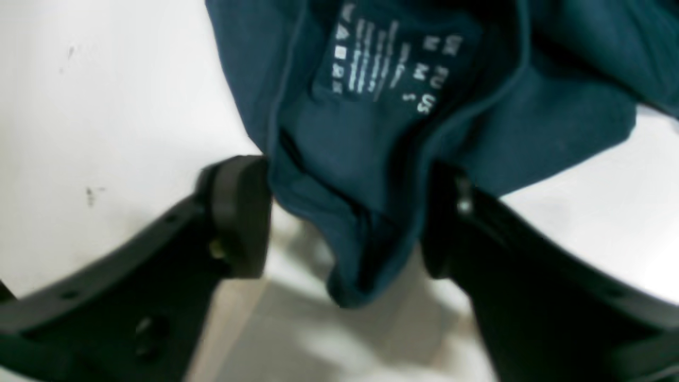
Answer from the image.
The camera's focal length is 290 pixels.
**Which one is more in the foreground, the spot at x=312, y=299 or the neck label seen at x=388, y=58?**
The neck label seen at x=388, y=58

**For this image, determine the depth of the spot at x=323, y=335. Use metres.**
~0.135 metres

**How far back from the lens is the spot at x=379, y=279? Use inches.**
~3.8 inches

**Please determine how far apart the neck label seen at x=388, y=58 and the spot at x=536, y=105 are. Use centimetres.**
~5.6 centimetres

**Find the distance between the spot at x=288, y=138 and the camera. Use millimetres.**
~120 millimetres

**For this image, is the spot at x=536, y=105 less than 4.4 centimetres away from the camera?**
No

